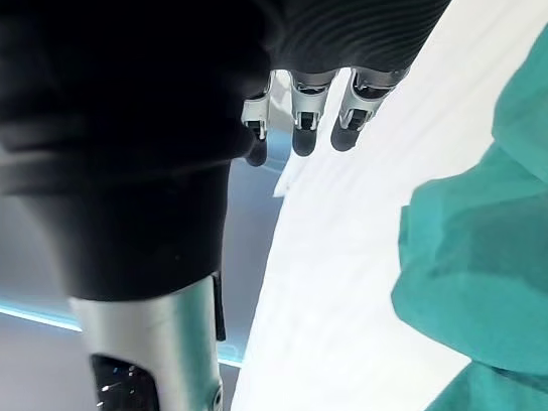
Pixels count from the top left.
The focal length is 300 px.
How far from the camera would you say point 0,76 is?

4.4 cm

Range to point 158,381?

6.5 cm

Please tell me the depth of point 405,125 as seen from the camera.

44.2 cm

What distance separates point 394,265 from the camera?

37.2 cm

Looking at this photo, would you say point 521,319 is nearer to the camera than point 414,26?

No

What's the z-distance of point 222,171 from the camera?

6.4 cm

